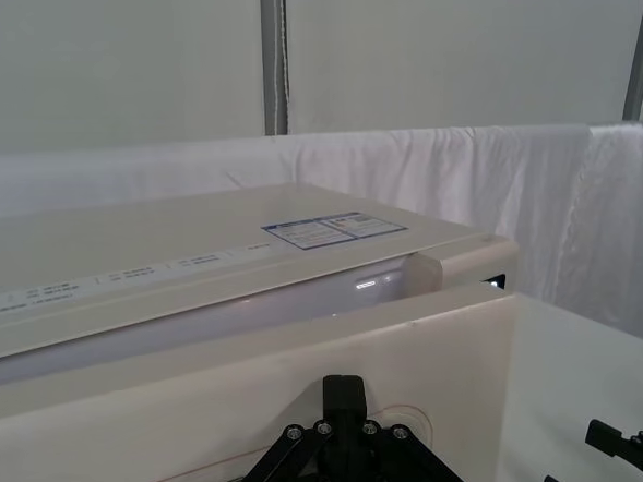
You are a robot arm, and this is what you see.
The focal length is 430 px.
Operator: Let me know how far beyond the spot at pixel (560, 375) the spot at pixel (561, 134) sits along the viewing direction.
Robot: 0.350 metres
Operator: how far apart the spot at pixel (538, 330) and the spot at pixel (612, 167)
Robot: 0.622 metres
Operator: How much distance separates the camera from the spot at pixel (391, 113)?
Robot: 0.915 metres
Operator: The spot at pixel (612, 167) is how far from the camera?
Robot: 1.064 metres
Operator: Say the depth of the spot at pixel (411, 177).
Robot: 0.713 metres
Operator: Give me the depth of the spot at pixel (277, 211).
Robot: 0.406 metres
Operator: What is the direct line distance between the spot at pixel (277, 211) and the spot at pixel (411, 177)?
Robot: 0.368 metres
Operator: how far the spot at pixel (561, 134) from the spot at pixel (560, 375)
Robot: 0.572 metres
